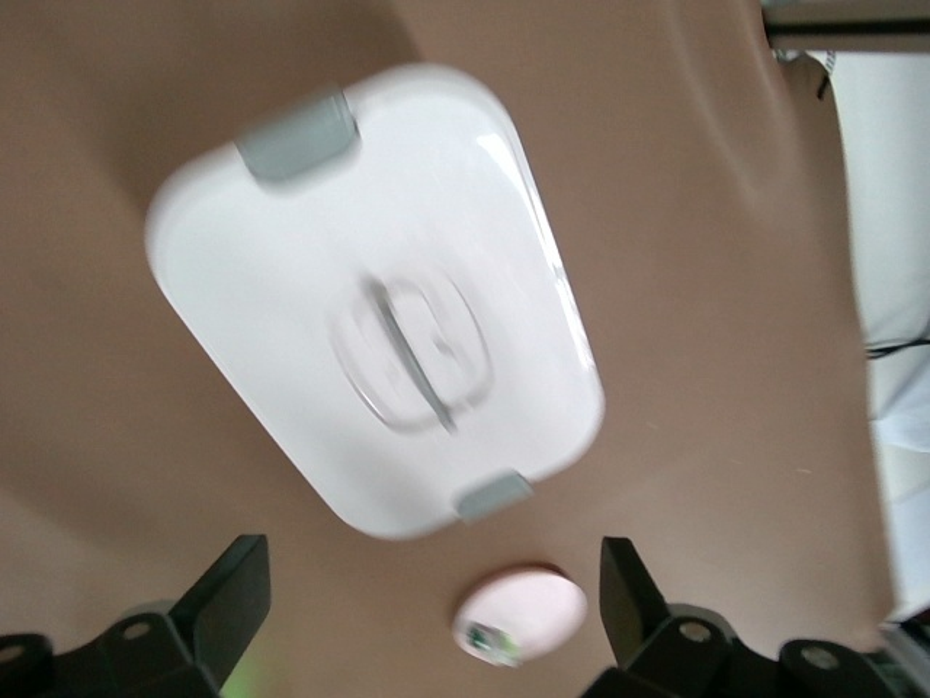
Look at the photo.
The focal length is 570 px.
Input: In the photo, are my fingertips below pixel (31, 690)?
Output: no
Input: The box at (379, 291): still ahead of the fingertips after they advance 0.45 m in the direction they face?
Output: no
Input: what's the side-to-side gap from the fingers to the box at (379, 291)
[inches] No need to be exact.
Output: left: 2
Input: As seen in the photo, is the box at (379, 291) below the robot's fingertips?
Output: no
